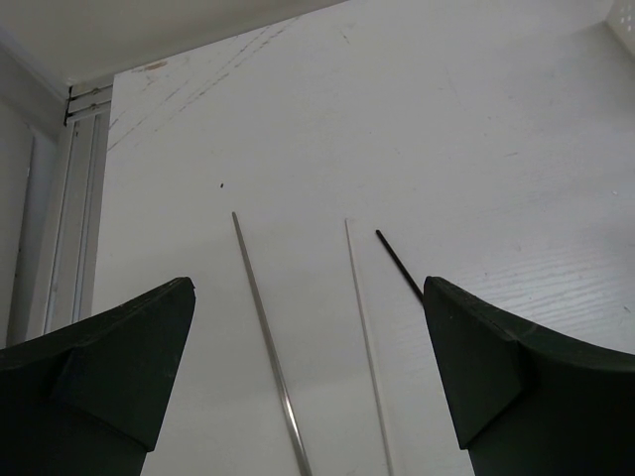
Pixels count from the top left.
Please verify whether the lens is less than 3 centimeters from the spot at pixel (x=30, y=456). Answer in JSON.
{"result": false}

Range to the spot at pixel (x=57, y=446) (cm)? Answer in JSON.
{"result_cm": 7.4}

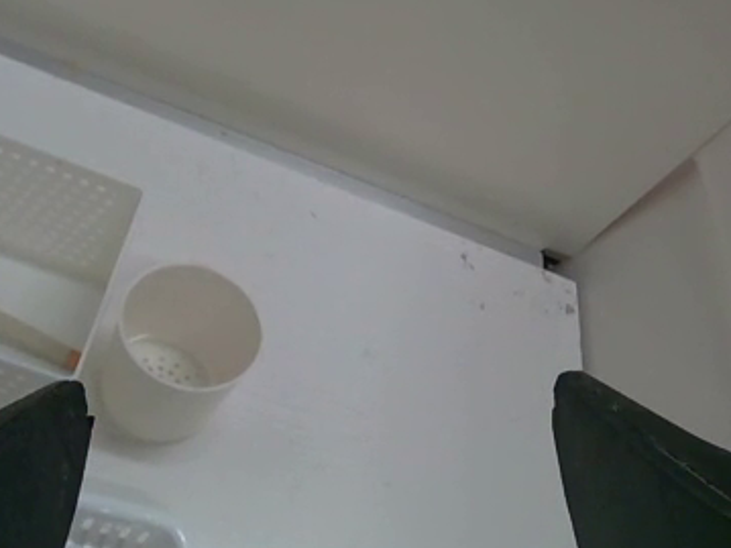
Please verify whether the lens is less than 100 centimeters from the spot at pixel (x=273, y=255). Answer in JSON.
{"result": true}

Range to the spot at pixel (x=444, y=170) (cm)? Answer in JSON.
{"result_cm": 65.8}

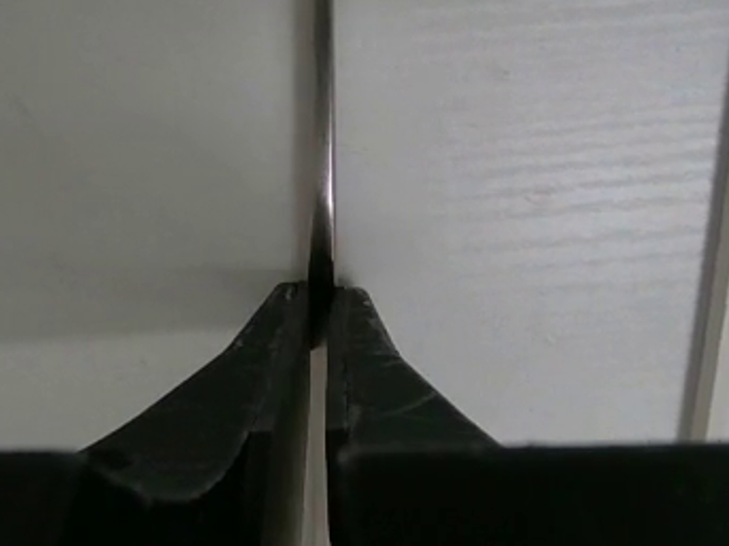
Please verify whether the lens is less than 9.4 centimeters from the spot at pixel (x=636, y=217). Answer in JSON.
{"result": false}

Range to the spot at pixel (x=411, y=188) (cm)? Answer in JSON.
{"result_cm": 14.4}

